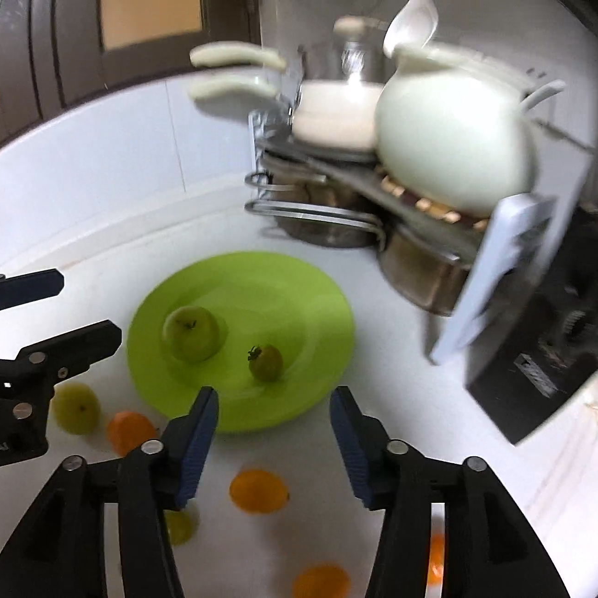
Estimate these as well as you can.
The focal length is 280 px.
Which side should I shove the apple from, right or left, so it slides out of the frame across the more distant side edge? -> left
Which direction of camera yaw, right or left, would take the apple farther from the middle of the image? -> right
